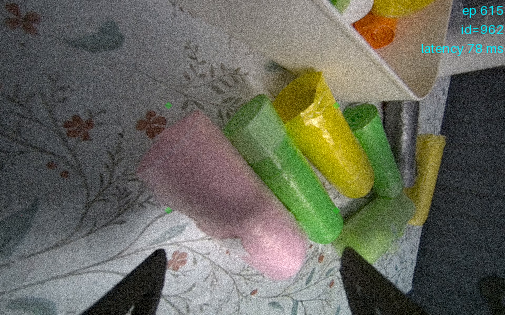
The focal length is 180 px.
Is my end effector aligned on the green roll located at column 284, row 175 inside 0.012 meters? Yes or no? no
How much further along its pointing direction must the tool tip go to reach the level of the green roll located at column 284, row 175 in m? 0.048 meters
